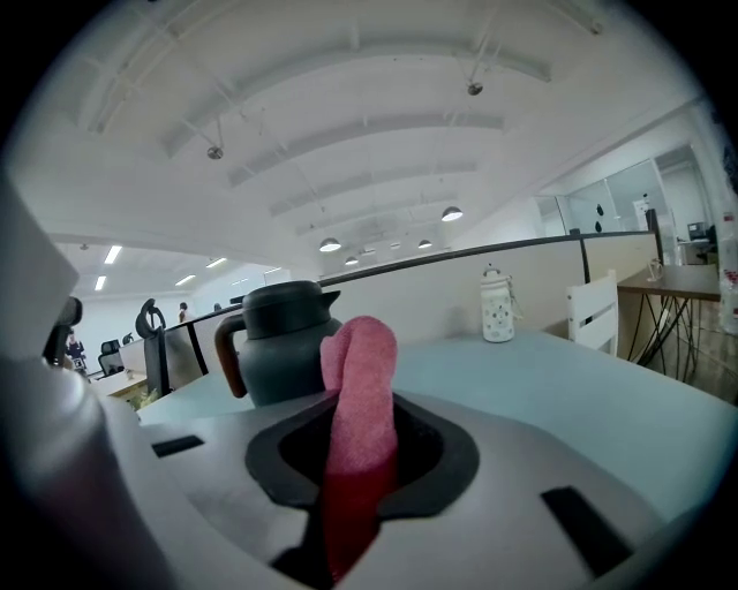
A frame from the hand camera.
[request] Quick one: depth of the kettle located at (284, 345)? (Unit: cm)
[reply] It's 14.2 cm away.
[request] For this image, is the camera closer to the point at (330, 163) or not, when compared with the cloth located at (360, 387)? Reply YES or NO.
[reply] NO.
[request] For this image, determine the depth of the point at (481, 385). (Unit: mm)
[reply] Close to 248 mm.
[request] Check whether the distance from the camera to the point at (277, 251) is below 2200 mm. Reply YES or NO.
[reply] NO.
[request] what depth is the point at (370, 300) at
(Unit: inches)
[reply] It's roughly 20.3 in from the lens.
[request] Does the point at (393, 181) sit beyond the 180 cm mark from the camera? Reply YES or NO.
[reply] YES.
